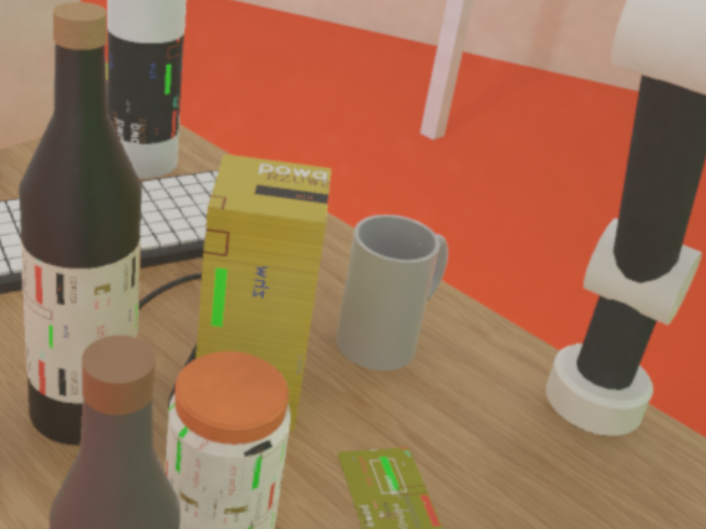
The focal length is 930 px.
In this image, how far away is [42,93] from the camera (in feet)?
3.798

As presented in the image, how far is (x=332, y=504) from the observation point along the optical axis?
0.636m

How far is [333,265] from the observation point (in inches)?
34.21

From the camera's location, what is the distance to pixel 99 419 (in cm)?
37.8

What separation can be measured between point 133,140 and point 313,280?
1.297 ft

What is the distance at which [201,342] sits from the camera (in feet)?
2.105

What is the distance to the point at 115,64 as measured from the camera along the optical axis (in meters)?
0.886

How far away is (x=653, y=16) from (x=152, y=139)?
0.577 meters

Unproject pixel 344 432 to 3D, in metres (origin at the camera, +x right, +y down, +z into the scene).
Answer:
(-0.007, 0.123, 0.693)

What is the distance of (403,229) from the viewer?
0.755 metres

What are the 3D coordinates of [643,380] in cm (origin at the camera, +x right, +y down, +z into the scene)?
(22.0, 8.8, 74.1)

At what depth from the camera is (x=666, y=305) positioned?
2.169 feet

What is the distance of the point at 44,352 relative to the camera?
597mm

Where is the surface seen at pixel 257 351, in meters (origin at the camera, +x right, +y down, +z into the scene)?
(-0.066, 0.060, 0.644)
